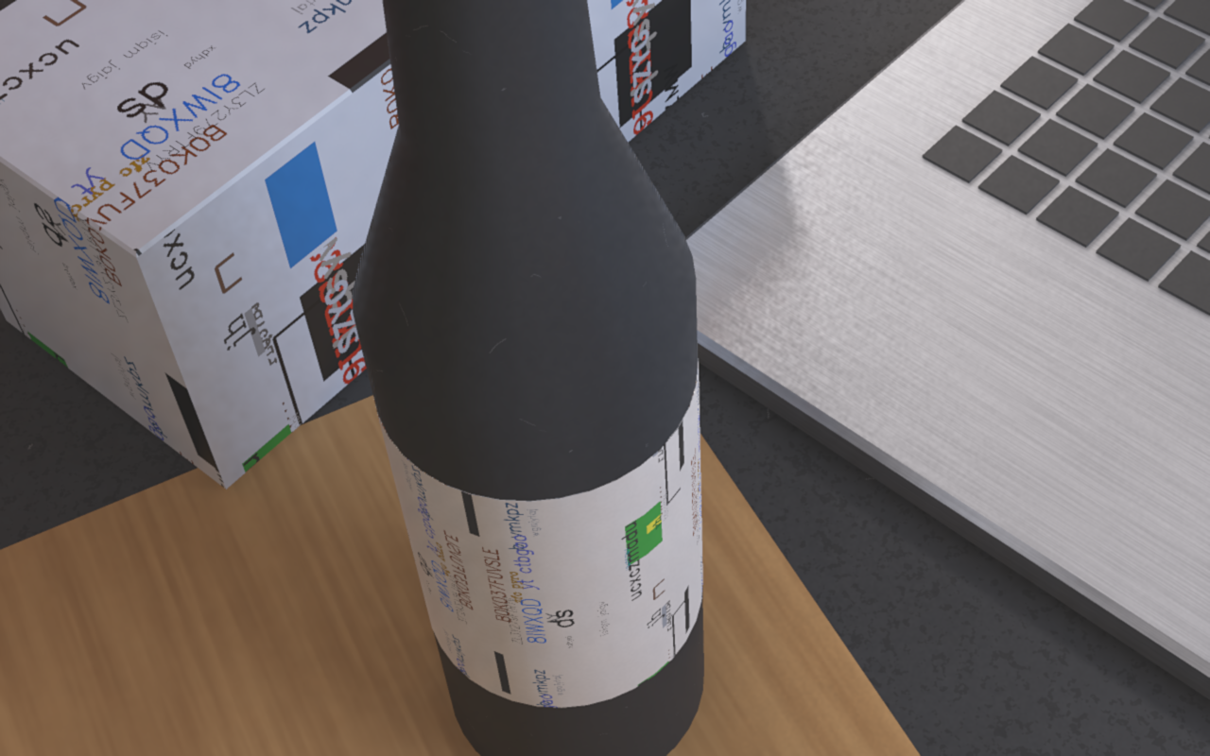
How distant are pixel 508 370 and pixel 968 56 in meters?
0.286

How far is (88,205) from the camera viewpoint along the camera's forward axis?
0.394 m

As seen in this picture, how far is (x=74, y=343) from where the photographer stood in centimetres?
46.2

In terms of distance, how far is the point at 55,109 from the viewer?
0.415 meters

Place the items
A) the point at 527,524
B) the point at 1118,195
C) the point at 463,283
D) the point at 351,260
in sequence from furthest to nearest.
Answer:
the point at 1118,195 → the point at 351,260 → the point at 527,524 → the point at 463,283

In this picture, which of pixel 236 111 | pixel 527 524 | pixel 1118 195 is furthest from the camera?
pixel 1118 195

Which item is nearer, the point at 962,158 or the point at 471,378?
the point at 471,378

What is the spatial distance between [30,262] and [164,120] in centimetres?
6.0

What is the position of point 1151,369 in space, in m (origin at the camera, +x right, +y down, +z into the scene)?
(0.139, -0.002, 0.448)

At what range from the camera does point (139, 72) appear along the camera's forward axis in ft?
1.383

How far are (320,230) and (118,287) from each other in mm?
51

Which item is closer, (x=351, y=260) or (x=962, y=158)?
(x=351, y=260)

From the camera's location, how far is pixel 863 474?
447 mm

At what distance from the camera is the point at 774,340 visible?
460 mm

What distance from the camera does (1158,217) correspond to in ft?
1.569

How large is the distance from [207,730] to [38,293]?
4.90 inches

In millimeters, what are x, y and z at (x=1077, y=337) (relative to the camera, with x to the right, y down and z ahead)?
(122, -10, 455)

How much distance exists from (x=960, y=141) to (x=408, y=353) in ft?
0.844

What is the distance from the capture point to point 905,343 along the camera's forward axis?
1.500ft

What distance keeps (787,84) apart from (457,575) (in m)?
0.253

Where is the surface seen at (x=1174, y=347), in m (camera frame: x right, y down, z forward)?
(0.146, -0.008, 0.452)

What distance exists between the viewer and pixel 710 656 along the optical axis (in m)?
0.416

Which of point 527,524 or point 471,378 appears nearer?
point 471,378
